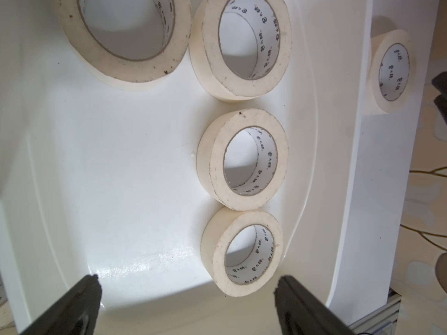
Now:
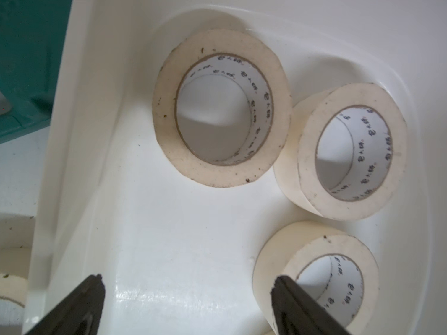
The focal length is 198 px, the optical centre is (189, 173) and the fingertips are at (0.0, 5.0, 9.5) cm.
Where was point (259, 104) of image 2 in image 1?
[164, 3]
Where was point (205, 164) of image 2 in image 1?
[124, 62]
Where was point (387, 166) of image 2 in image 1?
[278, 45]
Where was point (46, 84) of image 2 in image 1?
out of view
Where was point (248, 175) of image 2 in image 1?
[165, 66]
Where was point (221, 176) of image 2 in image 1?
[141, 71]
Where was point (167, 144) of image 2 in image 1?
[81, 45]
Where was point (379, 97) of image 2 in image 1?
out of view
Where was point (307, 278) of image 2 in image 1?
[238, 159]
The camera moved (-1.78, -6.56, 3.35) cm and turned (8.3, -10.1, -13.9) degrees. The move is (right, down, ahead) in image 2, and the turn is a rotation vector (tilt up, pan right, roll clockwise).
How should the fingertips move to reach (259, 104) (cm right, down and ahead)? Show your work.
Same point in image 1: (164, 3)
Lens distortion: small, but non-square pixels can throw off triangulation
Depth ≈ 17.8 cm
Right of the camera ≈ 6.3 cm
Down from the camera ≈ -5.8 cm
From the fingertips = (right, down, depth) - fingertips = (6.3, -5.8, 17.8) - (0.0, 5.0, 9.5) = (6.3, -10.8, 8.3) cm
If I closed now, would that point be between the fingertips? no
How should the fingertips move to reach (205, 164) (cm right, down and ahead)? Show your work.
Same point in image 1: (124, 62)
Lens distortion: small, but non-square pixels can throw off triangulation
Depth ≈ 15.7 cm
Right of the camera = (x - centre x) · depth / focal length = (205 - 189) · 15.7 / 198 = 1.3 cm
Down from the camera = (y - centre y) · depth / focal length = (164 - 173) · 15.7 / 198 = -0.7 cm
From the fingertips = (right, down, depth) - fingertips = (1.3, -0.7, 15.7) - (0.0, 5.0, 9.5) = (1.3, -5.7, 6.2) cm
If I closed now, would that point be between the fingertips? no
